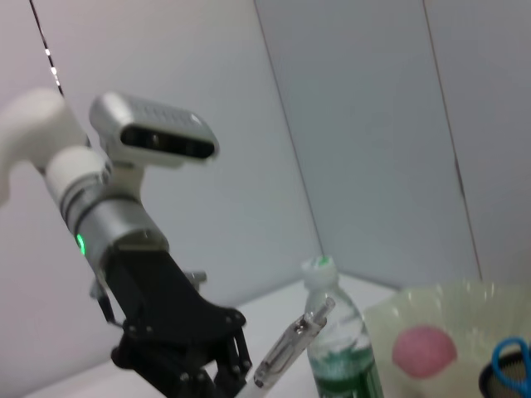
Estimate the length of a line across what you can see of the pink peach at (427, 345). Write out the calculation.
Actual size ≈ 6.1 cm
Edge pixels: (403, 370), (442, 331)
Apparent size = √((442 - 403)² + (370 - 331)²) = 55 px
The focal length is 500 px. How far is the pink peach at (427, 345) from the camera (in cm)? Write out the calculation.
Depth = focal length × actual size / apparent size = 500 × 6.1 / 55 = 55.5 cm
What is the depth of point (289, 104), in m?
0.941
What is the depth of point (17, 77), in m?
0.779
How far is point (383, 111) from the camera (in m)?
0.720
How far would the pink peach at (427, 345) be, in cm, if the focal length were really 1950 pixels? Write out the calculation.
Depth = focal length × actual size / apparent size = 1950 × 6.1 / 55 = 216.3 cm
